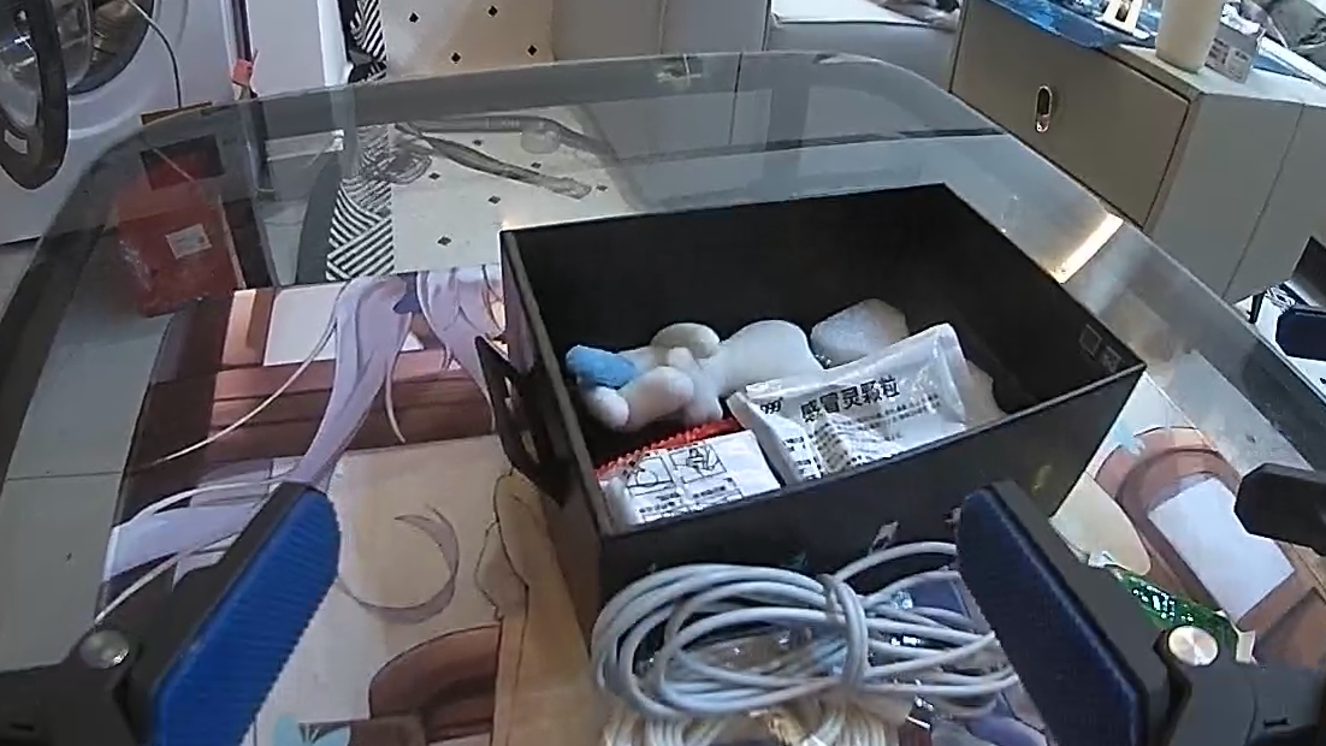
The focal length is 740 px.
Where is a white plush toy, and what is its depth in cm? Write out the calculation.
Pixel: (685, 372)
Opposite edges: (672, 325), (716, 417)
Size in pixels = √((716 - 672)² + (417 - 325)²) = 102 px
Actual size ≈ 3.5 cm
Distance = focal length × actual size / size in pixels = 740 × 3.5 / 102 = 25.4 cm
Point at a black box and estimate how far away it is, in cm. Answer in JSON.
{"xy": [617, 279], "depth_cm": 25.2}
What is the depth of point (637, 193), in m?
0.423
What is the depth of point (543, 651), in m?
0.189
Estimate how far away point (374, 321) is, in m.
0.302
